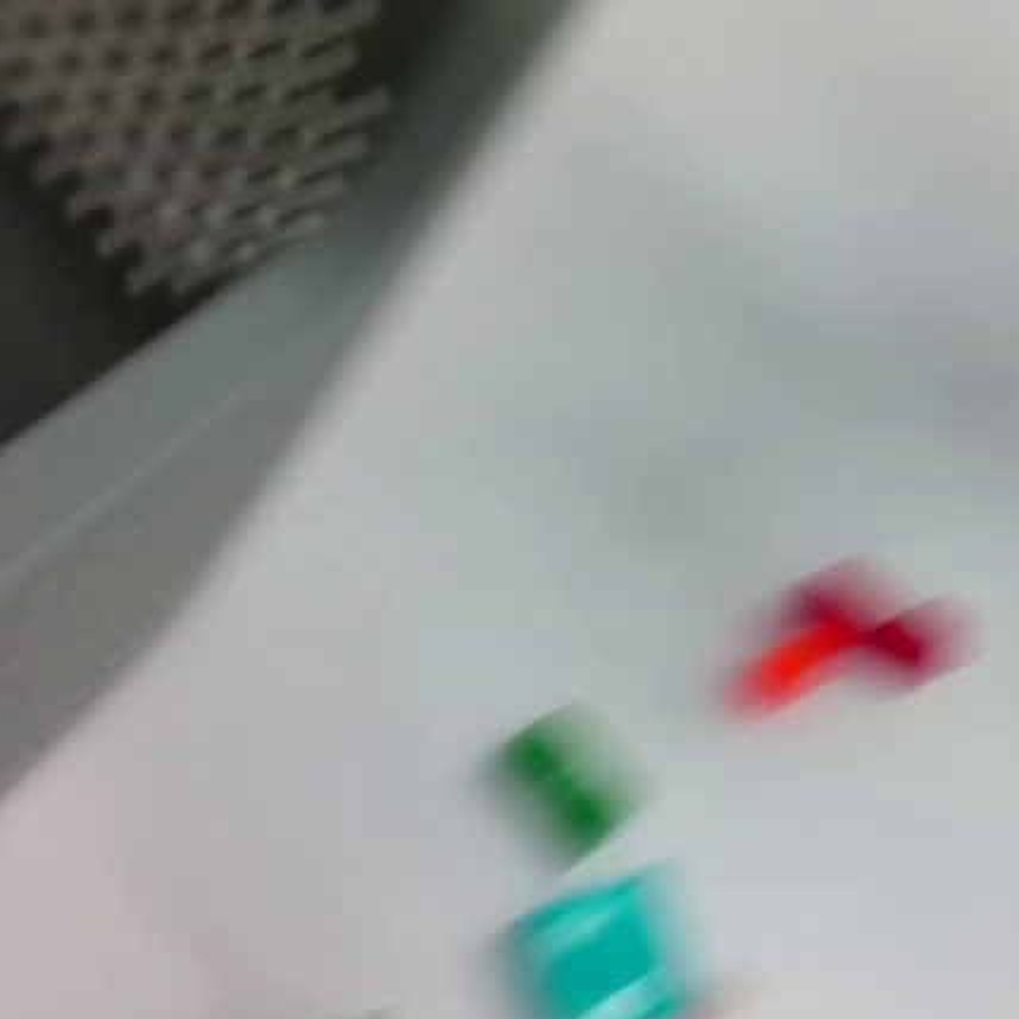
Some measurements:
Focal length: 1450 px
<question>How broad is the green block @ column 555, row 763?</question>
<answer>Approx. 3.2 cm.</answer>
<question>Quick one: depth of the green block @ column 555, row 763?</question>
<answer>Approx. 34.6 cm.</answer>
